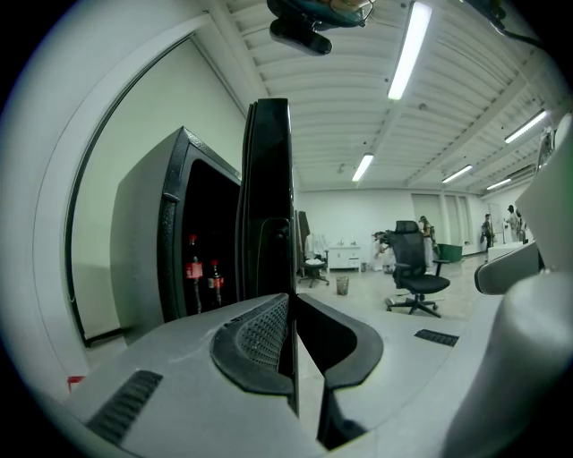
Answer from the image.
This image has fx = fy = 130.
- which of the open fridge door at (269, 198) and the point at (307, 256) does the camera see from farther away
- The point at (307, 256), I'd say.
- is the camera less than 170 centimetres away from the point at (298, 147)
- No.
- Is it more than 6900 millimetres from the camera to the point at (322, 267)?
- No.
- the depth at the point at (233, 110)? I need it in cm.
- Roughly 124.1 centimetres.
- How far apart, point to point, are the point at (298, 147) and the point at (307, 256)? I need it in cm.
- About 253.8 centimetres, straight-line.
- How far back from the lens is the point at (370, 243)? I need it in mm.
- Looks like 3914 millimetres.
